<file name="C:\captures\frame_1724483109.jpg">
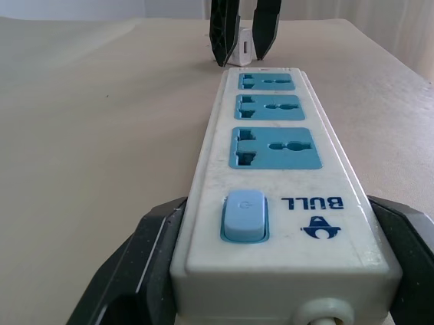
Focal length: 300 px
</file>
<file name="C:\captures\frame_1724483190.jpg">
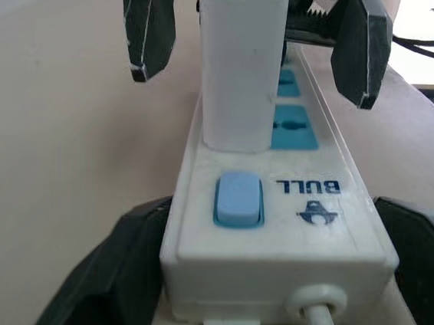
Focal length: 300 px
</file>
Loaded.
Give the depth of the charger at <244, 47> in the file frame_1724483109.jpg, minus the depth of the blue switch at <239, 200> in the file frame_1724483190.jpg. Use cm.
23.6 cm.
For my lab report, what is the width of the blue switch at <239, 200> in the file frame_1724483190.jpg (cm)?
1.3 cm.
